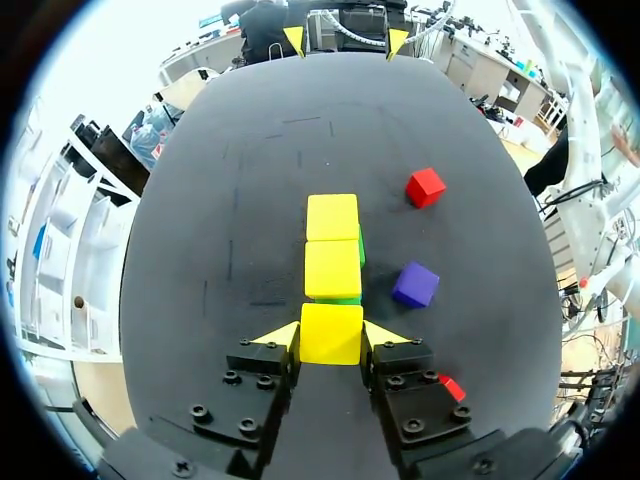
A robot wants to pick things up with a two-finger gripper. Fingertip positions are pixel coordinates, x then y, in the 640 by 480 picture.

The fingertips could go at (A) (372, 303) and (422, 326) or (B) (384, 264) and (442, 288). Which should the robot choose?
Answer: B

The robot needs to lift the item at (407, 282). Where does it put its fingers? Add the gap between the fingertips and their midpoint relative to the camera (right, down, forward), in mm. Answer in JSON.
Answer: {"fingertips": [[386, 275], [433, 299]], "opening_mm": 55, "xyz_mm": [77, 42, 188]}

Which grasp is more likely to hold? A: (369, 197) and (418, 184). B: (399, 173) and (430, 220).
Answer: B

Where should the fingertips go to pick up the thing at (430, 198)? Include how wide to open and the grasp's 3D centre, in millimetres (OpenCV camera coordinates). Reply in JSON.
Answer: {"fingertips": [[406, 174], [440, 212]], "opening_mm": 61, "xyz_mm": [109, -60, 224]}

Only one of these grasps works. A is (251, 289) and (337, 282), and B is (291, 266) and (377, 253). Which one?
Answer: B

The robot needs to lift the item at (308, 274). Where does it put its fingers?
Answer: [[296, 258], [372, 256]]

